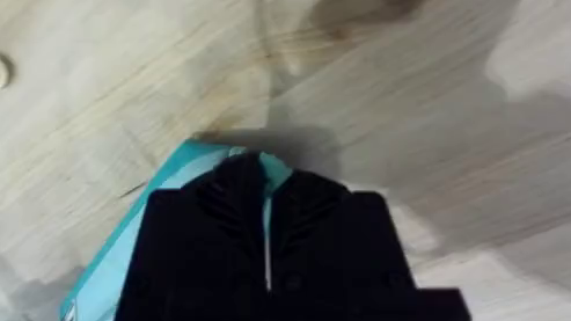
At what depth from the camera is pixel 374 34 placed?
0.721 feet

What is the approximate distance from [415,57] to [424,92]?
19 mm

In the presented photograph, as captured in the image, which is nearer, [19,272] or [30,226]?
[30,226]

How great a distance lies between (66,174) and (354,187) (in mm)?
219

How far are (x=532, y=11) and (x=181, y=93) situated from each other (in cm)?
19.4

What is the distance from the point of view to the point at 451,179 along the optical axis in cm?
23.9

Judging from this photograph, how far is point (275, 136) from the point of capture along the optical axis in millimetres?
258

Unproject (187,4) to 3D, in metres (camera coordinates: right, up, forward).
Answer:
(-0.058, 0.092, 0.241)

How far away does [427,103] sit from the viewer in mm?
226

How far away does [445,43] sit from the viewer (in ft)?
0.697

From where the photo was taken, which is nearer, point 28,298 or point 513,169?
point 513,169

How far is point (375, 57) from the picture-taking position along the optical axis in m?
0.224

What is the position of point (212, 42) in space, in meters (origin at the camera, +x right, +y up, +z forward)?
(-0.043, 0.070, 0.246)

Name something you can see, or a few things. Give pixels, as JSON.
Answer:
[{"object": "pouch", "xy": [121, 271]}]

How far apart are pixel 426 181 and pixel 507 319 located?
0.099 meters

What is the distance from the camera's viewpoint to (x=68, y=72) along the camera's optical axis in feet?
0.929

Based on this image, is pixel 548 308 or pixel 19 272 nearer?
pixel 548 308

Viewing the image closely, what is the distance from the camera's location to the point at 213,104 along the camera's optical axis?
10.29 inches
